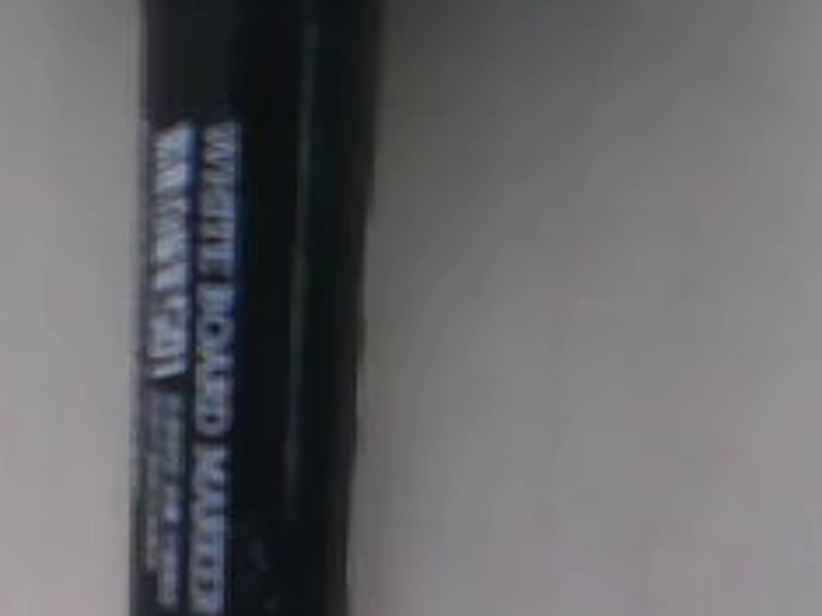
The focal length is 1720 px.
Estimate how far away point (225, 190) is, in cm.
9.3
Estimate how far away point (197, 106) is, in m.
0.093
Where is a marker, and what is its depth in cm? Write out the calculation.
Location: (243, 404)
Opposite edges: (133, 539), (347, 545)
Size in pixels = √((347 - 133)² + (545 - 539)²) = 214 px
Real size ≈ 1.3 cm
Distance = focal length × real size / size in pixels = 1720 × 1.3 / 214 = 10.4 cm
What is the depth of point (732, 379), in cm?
12.3
